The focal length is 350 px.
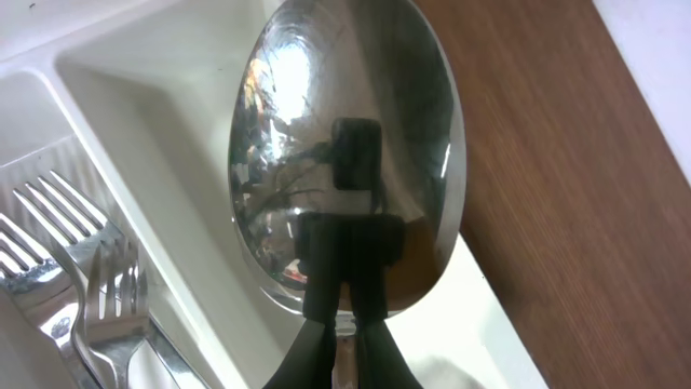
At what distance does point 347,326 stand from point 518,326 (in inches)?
7.58

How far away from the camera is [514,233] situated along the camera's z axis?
23.0cm

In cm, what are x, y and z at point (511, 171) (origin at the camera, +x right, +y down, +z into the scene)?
(11.3, -1.5, 23.4)

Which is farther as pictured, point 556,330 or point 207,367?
point 556,330

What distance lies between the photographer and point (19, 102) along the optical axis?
0.493ft

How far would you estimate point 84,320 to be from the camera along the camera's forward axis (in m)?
0.170

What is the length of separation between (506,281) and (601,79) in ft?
0.554

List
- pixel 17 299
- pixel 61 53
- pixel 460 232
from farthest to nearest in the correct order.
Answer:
pixel 460 232, pixel 17 299, pixel 61 53

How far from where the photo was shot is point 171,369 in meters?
0.177

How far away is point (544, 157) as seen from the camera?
24.1 cm

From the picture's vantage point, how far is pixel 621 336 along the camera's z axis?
0.239m

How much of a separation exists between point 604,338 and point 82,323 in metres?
0.314

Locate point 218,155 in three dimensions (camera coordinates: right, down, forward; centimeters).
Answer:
(-6.9, -2.1, 19.5)

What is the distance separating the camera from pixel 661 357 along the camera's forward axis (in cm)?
24.4

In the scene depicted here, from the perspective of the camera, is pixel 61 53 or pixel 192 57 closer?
pixel 61 53

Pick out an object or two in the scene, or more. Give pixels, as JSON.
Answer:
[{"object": "big spoon", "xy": [346, 152]}]

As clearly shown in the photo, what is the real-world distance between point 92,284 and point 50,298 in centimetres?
1.9

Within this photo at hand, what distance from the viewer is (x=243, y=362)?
5.89 inches
